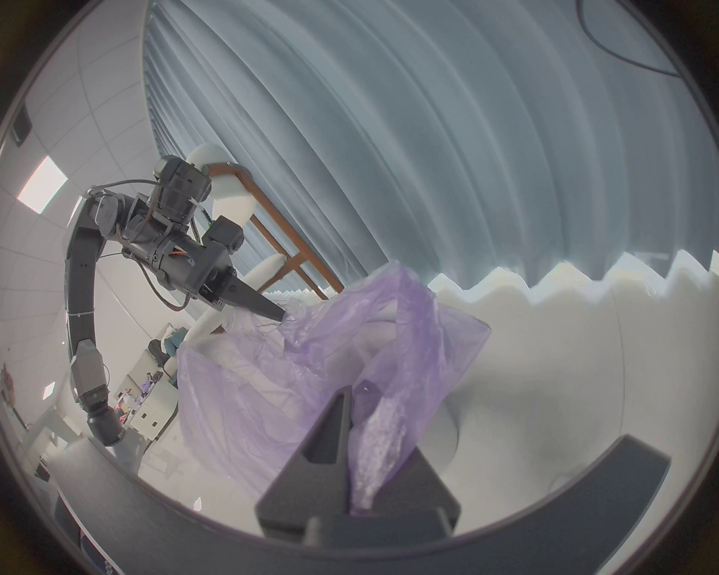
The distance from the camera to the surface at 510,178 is 305 mm.
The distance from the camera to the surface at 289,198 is 790 mm.
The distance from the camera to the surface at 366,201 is 542 mm.
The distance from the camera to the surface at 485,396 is 322 mm.
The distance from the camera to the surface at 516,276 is 481 mm.
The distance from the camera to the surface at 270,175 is 738 mm.
